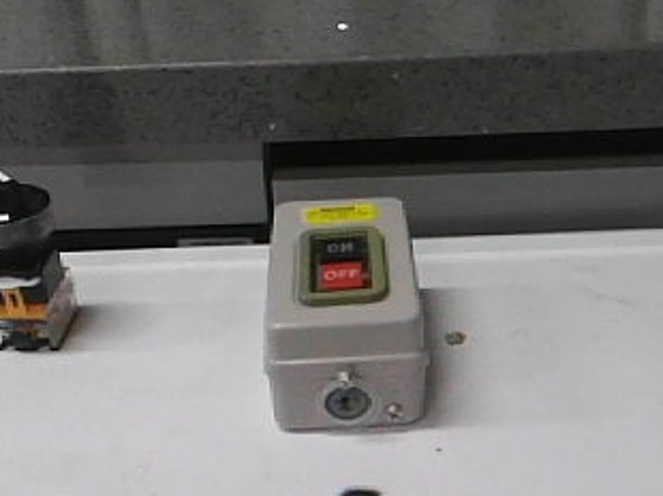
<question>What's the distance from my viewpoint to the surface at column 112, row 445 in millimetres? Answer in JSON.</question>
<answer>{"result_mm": 381}</answer>
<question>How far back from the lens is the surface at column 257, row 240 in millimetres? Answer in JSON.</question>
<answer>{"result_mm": 515}</answer>
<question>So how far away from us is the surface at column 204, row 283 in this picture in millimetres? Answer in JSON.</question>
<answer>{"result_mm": 482}</answer>
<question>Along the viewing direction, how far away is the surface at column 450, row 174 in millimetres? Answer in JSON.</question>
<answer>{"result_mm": 490}</answer>
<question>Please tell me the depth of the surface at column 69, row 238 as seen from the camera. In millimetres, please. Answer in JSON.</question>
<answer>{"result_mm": 516}</answer>
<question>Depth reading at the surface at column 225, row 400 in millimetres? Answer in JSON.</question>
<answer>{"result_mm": 400}</answer>
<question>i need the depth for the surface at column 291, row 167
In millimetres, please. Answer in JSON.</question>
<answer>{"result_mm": 495}</answer>
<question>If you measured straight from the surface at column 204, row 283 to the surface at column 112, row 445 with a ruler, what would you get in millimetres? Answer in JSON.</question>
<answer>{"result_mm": 117}</answer>
